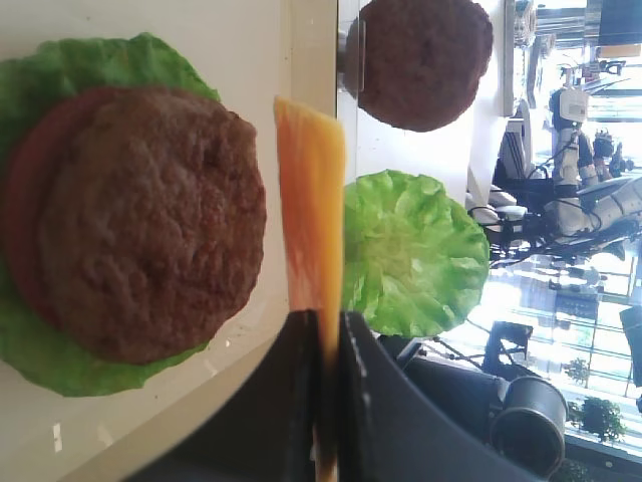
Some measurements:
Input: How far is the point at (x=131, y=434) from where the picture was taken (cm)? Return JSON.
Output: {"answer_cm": 20.5}
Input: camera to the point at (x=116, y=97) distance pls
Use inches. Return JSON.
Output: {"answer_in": 5.5}
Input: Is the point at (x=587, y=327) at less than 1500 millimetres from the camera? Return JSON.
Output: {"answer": false}
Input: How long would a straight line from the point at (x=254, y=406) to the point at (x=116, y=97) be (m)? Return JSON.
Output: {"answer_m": 0.101}
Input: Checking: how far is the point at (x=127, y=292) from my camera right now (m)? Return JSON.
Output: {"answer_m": 0.140}
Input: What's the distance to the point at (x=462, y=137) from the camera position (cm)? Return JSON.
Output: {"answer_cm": 64.1}
